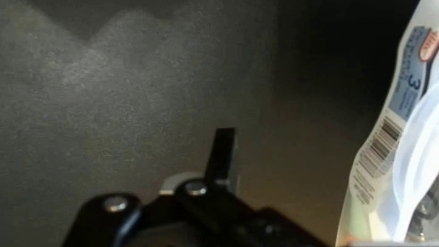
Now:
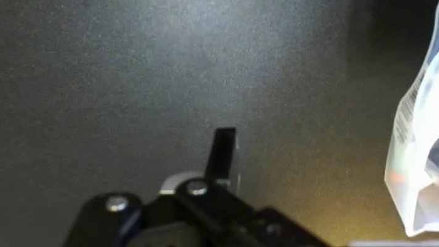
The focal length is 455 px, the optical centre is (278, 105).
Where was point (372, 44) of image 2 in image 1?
[270, 97]
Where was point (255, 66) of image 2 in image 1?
[136, 134]
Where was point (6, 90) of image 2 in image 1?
out of view
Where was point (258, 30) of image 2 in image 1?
[136, 92]
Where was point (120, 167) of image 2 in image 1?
out of view
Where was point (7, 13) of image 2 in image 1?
out of view
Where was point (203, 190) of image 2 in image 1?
on the gripper
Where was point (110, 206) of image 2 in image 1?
on the gripper
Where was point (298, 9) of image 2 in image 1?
[183, 65]
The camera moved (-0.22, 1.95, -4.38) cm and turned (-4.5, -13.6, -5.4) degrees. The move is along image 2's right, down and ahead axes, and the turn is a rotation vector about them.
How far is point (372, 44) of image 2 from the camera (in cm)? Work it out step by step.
Match in image 1: (270, 97)
Lens distortion: small
Without the rotation = (270, 97) rotated by (4.5, 13.6, 5.4) degrees = (382, 65)
Parallax in y = 65 - 44 = 21 px
Pixels from centre = 65 - 105 = -40 px
Depth = (focal length * move down - pixels from centre * move ahead) / parallax = (455 * 1.95 - (-40) * (-4.38)) / 21 = (887.25 - 175.2) / 21 = 712.05 / 21 = 33.9 cm
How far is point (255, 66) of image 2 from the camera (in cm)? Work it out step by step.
Match in image 1: (136, 134)
Lens distortion: small
Without the rotation = (136, 134) rotated by (4.5, 13.6, 5.4) degrees = (248, 90)
Parallax in y = 90 - 66 = 24 px
Pixels from centre = 90 - 105 = -15 px
Depth = (focal length * move down - pixels from centre * move ahead) / parallax = (455 * 1.95 - (-15) * (-4.38)) / 24 = (887.25 - 65.7) / 24 = 821.55 / 24 = 34.2 cm
